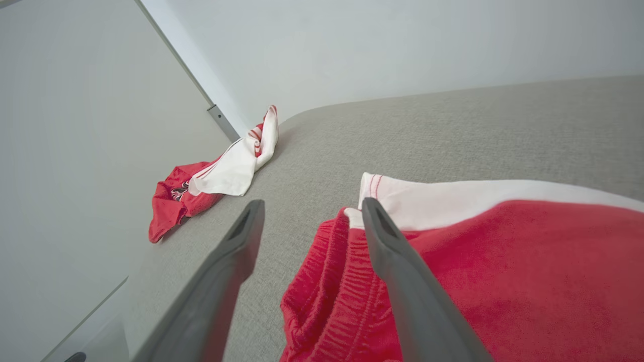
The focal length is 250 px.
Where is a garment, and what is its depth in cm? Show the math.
Pixel: (220, 177)
Opposite edges: (152, 216), (277, 137)
Size in the image = sqrt((277 - 152)^2 + (216 - 137)^2) = 148 px
True size: about 24.1 cm
Depth = focal length * true size / size in the image = 250 * 24.1 / 148 = 40.7 cm
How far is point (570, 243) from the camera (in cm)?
10.2
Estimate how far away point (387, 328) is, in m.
0.12
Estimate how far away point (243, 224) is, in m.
0.10
